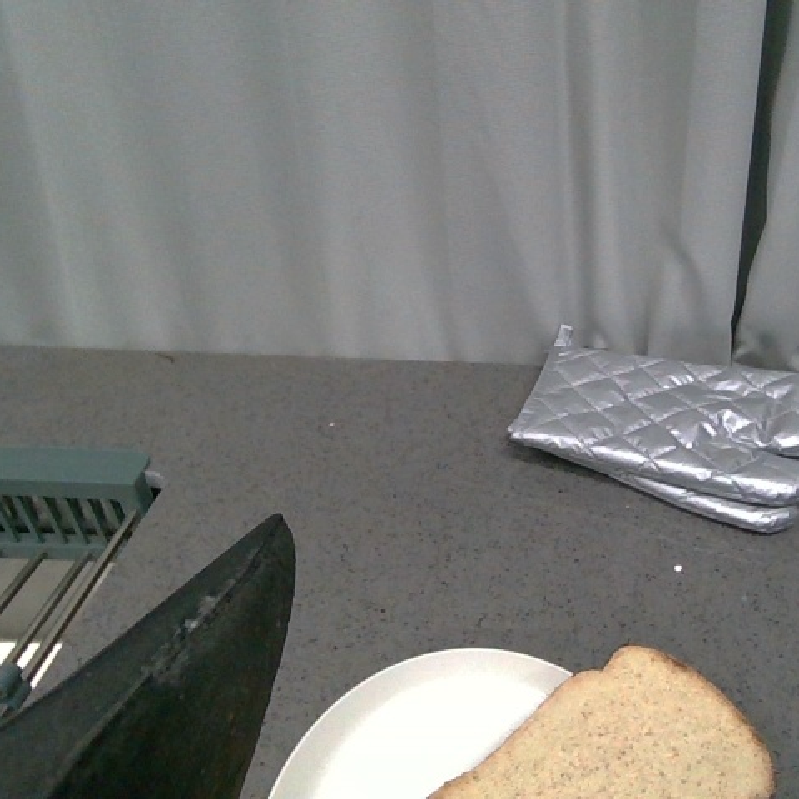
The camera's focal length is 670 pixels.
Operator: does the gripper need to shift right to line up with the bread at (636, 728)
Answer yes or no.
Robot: yes
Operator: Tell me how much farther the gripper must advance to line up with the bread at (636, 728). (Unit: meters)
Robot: 0.114 m
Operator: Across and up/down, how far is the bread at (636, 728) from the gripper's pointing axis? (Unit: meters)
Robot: right: 0.054 m, then down: 0.218 m
